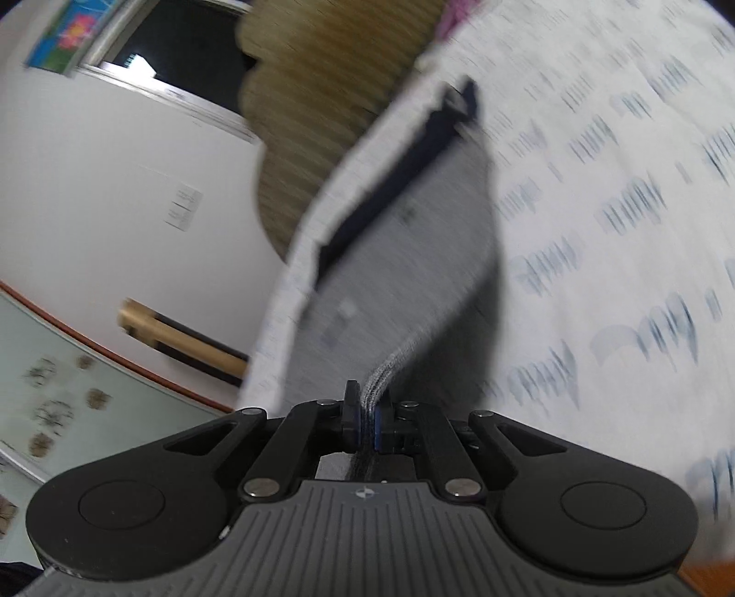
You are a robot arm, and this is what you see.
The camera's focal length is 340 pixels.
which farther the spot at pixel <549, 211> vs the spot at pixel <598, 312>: spot at pixel <549, 211>
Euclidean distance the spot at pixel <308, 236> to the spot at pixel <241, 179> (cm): 52.7
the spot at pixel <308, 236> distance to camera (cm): 95.6
